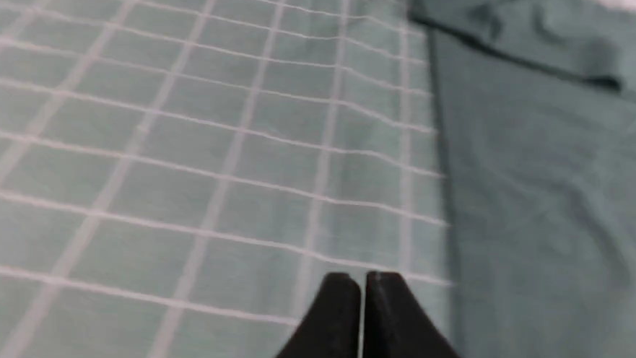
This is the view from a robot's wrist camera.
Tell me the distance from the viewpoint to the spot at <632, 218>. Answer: 377 millimetres
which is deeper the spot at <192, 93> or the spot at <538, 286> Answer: The spot at <192, 93>
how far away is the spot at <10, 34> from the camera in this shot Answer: 384 millimetres
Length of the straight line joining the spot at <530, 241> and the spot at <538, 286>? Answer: 31 millimetres
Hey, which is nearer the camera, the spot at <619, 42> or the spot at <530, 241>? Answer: The spot at <530, 241>
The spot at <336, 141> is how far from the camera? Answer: 368 millimetres
